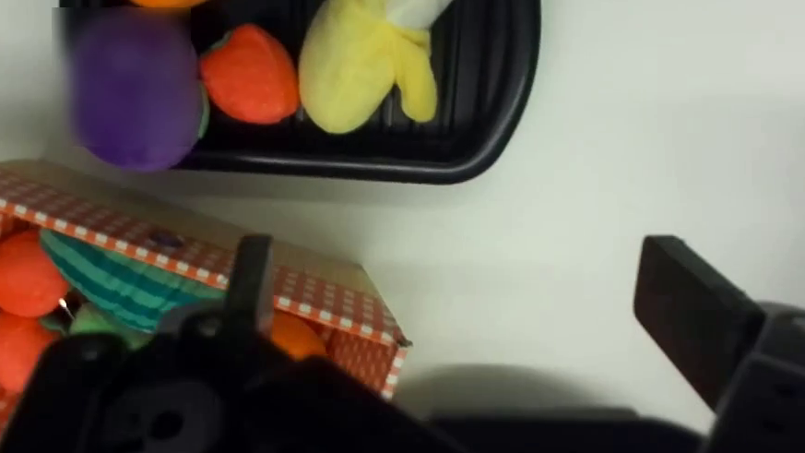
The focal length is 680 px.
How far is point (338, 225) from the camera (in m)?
0.426
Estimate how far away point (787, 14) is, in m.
0.355
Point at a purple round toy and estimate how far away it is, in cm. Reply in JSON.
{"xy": [136, 89], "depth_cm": 33.6}
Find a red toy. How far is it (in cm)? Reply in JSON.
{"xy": [251, 74], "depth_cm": 35.6}
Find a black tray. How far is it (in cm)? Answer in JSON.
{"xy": [522, 22], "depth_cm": 33.9}
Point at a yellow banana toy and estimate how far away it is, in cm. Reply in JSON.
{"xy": [356, 41], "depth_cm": 32.9}
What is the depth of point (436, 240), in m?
0.421
